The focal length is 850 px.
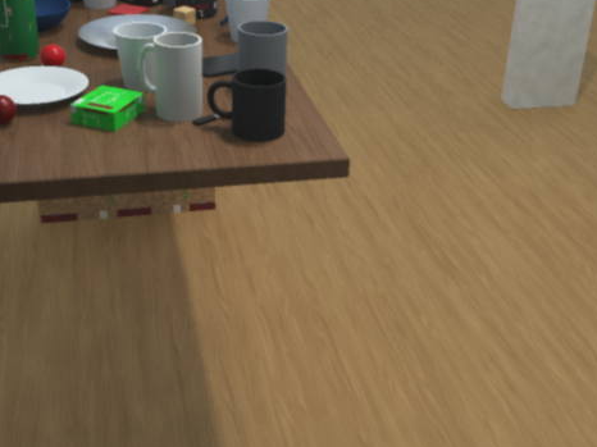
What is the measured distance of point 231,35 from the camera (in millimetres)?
1565

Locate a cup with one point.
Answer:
(133, 49)

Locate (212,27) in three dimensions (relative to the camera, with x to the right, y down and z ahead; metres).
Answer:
(-0.167, -0.379, 1.629)

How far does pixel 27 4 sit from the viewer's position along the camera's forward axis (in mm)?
1384

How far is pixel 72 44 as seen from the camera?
1512 millimetres

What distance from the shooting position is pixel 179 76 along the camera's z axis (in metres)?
1.200

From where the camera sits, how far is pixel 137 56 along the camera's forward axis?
129.3 centimetres

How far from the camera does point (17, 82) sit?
1.322m

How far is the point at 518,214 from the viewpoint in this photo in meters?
2.748

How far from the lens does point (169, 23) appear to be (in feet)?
5.233

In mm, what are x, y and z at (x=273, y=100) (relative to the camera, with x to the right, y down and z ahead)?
(-34, -169, 1159)

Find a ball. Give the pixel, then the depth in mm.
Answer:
(53, 55), 1374 mm

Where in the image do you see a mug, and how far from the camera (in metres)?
(176,76), 1.199 metres

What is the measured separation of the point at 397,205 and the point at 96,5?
1.348 meters
